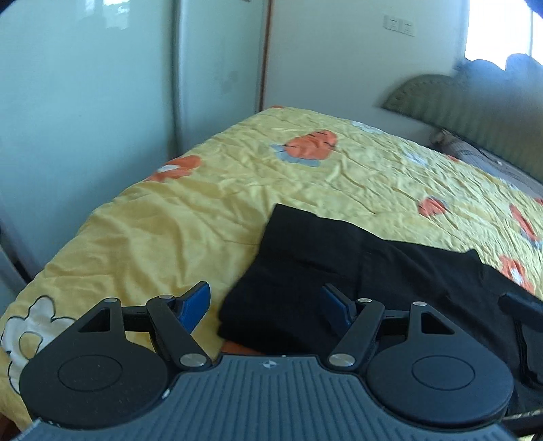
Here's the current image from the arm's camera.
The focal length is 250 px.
- Work out how far the spot at (x=214, y=239) is from the camera's viewpoint. Tell me briefly.
- It's 25.6 cm away.
- Which is farther away in this picture, the spot at (x=388, y=81) or the spot at (x=322, y=225)? Tell me briefly.
- I'd go with the spot at (x=388, y=81).
- So how far is the spot at (x=382, y=116) from the spot at (x=245, y=315)? Tell me briefly.
- Best guess: 146.6 cm.
- In this picture, how far from the camera is the spot at (x=382, y=116)? Tell me briefly.
- 126.4 cm from the camera.
- Relative to the camera, is the spot at (x=245, y=315) farther off than the spot at (x=417, y=261)?
- No
